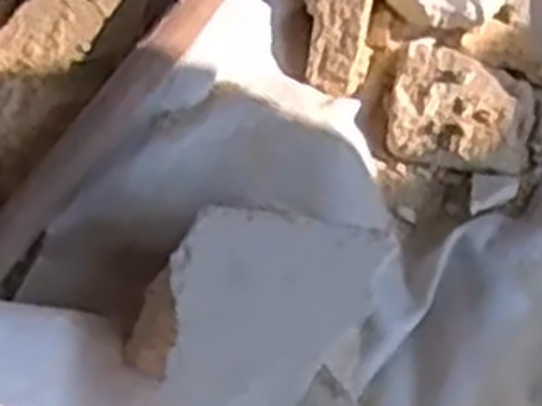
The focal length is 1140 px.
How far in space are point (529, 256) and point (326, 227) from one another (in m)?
0.111

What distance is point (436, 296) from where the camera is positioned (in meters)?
0.546

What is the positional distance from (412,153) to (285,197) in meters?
0.073

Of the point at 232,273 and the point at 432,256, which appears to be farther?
the point at 432,256

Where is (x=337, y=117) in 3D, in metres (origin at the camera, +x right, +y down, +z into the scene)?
(0.034, -0.044, 0.579)

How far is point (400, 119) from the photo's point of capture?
57.7 centimetres

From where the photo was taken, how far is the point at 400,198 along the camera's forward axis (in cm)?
58.0

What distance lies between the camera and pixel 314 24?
1.914 ft

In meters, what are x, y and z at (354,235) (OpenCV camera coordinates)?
(0.037, 0.015, 0.506)

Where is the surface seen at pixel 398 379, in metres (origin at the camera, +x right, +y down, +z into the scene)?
(0.061, 0.085, 0.542)

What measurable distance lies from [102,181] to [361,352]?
5.89 inches

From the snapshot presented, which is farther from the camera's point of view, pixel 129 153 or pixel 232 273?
pixel 129 153

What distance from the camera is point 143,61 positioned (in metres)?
0.563

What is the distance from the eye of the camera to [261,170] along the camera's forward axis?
1.802 ft

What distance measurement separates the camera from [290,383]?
486 millimetres

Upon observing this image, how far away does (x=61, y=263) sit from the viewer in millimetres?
572

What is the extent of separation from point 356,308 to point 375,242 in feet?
0.103

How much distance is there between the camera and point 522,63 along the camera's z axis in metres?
0.593

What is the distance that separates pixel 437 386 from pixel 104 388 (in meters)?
0.155

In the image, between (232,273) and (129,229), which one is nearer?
(232,273)

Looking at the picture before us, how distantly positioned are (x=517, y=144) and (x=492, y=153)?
16 millimetres
